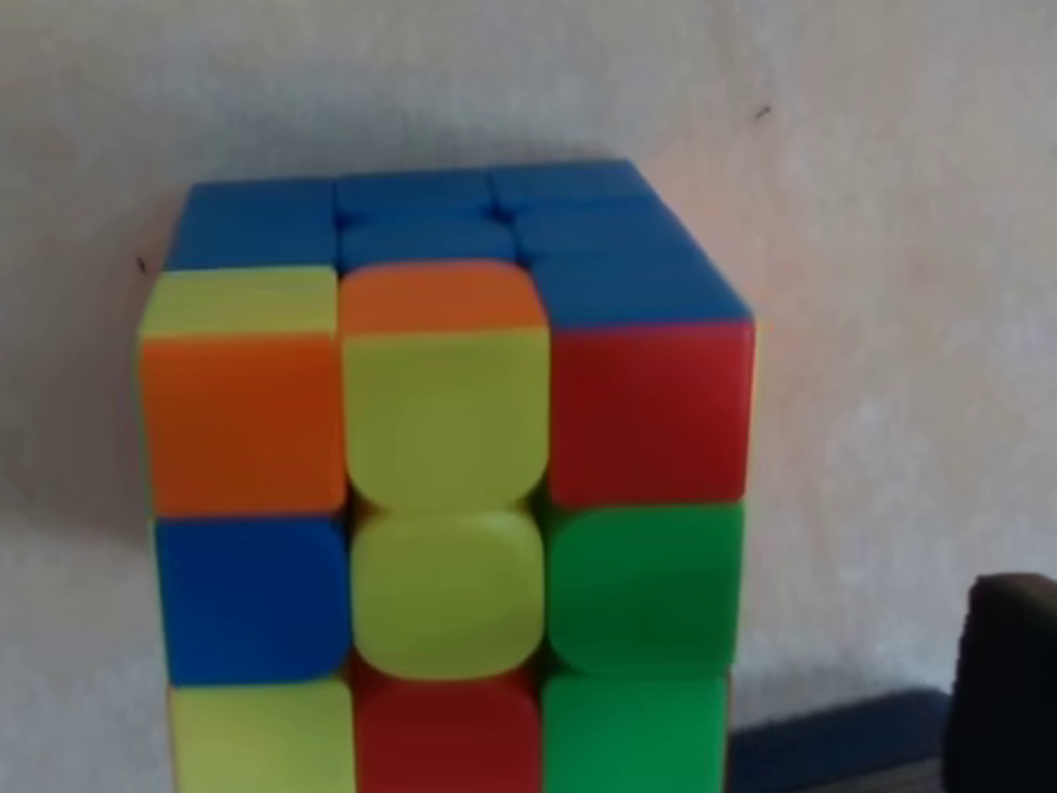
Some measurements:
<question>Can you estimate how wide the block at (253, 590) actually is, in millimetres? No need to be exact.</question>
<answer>17 millimeters</answer>
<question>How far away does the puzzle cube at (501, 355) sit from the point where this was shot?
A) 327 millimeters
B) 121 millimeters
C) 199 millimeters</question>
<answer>B</answer>
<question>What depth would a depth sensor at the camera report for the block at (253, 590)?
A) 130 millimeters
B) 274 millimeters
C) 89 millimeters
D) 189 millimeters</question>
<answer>A</answer>
